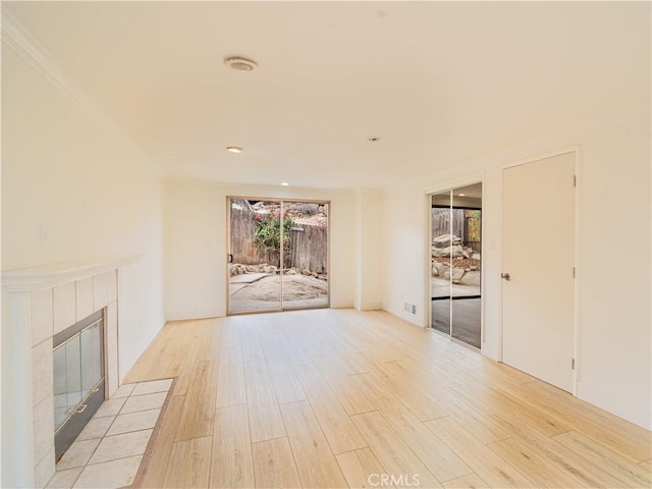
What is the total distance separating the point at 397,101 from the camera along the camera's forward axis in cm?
212

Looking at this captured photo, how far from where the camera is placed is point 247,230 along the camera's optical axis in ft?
18.4

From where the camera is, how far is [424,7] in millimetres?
1262

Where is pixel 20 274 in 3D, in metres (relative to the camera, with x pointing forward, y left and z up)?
(1.39, 1.42, -0.14)

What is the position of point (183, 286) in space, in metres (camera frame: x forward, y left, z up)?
(5.10, 2.43, -0.72)

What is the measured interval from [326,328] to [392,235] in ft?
7.03

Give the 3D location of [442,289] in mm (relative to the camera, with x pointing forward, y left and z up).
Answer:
(4730, -1852, -720)

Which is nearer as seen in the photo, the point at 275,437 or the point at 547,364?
the point at 275,437

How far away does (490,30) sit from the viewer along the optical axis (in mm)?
1396

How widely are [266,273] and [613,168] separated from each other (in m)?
5.01

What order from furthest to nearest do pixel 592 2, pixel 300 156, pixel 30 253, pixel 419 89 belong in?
pixel 300 156, pixel 419 89, pixel 30 253, pixel 592 2

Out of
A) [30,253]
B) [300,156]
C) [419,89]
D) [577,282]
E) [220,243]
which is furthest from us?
[220,243]

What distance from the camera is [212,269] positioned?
5.24m

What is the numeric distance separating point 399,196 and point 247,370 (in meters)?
3.81

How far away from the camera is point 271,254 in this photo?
5.75m

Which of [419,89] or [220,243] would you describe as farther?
[220,243]

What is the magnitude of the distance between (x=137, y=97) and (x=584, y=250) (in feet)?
12.4

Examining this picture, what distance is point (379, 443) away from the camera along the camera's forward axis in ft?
6.64

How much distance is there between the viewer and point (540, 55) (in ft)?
5.21

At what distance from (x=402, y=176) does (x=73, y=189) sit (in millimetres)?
4045

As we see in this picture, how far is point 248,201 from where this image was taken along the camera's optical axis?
553 centimetres

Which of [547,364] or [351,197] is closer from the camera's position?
[547,364]

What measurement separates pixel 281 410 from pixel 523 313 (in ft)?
8.60
